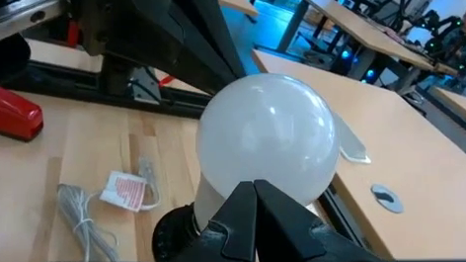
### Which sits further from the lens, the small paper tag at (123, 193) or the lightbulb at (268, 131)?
small paper tag

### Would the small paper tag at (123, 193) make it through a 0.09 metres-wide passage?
Yep

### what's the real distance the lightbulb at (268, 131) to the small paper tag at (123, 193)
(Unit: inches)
13.8

